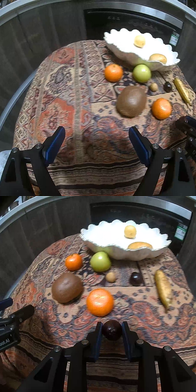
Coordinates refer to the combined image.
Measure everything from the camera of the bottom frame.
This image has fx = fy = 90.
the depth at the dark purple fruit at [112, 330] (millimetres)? 104 millimetres
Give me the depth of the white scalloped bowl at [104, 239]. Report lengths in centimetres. 28.8 centimetres
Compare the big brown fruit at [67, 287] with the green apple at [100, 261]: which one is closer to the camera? The big brown fruit
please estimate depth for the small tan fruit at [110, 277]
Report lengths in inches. 7.4 inches
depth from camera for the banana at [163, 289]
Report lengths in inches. 6.3 inches
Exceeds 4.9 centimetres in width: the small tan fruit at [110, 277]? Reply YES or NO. NO
